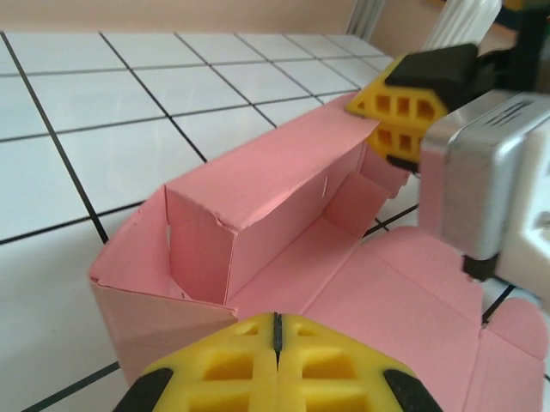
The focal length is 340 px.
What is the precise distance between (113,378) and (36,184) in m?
0.148

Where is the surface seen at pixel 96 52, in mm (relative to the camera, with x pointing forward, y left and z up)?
(383, 201, 177)

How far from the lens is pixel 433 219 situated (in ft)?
0.369

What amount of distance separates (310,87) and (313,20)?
282mm

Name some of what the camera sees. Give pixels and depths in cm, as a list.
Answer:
- box [284,232]: 23.3 cm

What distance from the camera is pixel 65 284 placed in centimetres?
18.9

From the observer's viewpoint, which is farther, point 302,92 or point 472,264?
point 302,92

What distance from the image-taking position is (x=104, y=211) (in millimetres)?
231

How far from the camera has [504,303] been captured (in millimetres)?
257

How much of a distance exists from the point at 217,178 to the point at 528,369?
241 mm

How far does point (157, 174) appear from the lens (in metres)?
0.268

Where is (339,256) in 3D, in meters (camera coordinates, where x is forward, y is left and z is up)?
(0.252, -0.049, -0.036)

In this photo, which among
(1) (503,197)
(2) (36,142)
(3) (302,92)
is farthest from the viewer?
(3) (302,92)

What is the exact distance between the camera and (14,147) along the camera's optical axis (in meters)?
0.252

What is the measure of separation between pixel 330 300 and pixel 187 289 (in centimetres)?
10.9

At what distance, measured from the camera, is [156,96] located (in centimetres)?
34.9

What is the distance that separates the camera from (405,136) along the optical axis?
0.589 feet

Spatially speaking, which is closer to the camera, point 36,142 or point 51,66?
point 36,142
